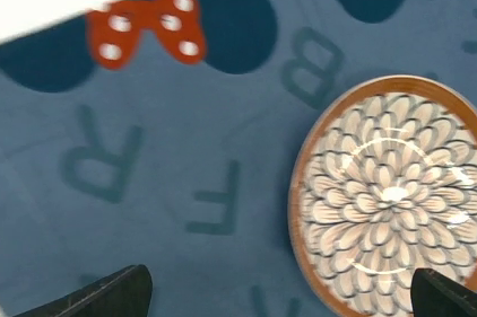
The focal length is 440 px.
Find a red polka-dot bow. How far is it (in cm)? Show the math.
Position in the image: (170, 15)
Edge pixels: (88, 35), (200, 24)
Span in the image = sqrt((200 - 88)^2 + (35 - 24)^2) = 113 px
Actual span: about 7.6 cm
Distance from the camera = focal length * actual span / span in the image = 440 * 7.6 / 113 = 29.6 cm
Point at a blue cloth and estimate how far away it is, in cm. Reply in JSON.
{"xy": [81, 169], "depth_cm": 29.3}
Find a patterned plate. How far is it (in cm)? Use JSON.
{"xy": [400, 190], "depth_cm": 37.8}
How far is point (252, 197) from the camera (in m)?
0.336
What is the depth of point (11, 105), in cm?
27.5
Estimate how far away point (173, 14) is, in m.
0.308
